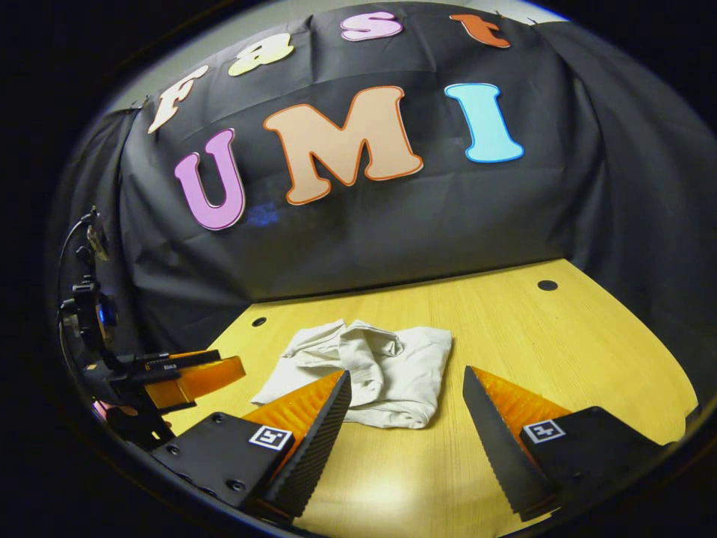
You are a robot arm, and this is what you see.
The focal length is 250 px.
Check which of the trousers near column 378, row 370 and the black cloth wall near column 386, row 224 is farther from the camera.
the black cloth wall
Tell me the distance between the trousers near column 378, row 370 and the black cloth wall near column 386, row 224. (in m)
0.399 meters
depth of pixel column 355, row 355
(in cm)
36.1 centimeters
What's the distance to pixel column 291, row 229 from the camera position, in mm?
641 millimeters
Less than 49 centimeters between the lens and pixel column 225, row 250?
no
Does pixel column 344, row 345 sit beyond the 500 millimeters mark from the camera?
no
